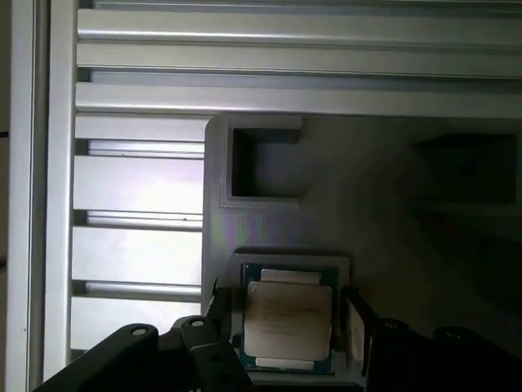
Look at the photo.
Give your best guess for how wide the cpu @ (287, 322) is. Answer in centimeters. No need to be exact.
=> 5cm
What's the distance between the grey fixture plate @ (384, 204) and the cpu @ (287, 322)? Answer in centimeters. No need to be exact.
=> 8cm
